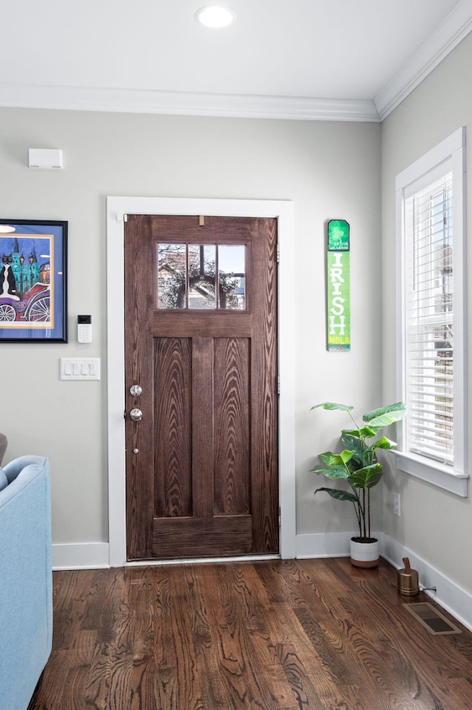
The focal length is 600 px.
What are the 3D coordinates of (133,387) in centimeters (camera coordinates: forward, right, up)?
(347, -59, -19)

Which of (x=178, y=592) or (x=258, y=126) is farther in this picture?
(x=258, y=126)

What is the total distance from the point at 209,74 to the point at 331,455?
2.20 m

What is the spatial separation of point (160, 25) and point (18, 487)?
2.14 metres

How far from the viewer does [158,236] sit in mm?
3515

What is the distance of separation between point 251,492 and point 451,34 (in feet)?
8.47

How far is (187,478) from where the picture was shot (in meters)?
3.54

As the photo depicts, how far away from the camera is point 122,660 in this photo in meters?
2.33

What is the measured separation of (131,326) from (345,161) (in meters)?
1.65

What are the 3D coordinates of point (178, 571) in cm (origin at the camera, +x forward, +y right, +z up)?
(336, -32, -122)

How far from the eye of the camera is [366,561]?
3.37 m

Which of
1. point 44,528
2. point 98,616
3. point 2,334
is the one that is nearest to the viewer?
point 44,528

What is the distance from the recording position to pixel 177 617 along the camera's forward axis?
8.96 ft

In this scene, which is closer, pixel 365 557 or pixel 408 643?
pixel 408 643

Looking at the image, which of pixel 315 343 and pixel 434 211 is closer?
pixel 434 211

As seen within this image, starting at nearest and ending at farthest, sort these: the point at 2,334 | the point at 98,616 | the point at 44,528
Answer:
the point at 44,528, the point at 98,616, the point at 2,334

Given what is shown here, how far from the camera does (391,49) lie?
2.99 m

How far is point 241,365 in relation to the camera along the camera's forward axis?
11.7 feet

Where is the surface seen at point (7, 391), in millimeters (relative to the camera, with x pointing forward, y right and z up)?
(3378, -1295, -209)

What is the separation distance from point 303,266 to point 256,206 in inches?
17.8

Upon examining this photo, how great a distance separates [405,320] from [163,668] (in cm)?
215

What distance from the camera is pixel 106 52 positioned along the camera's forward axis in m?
2.99

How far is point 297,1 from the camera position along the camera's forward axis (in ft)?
8.39
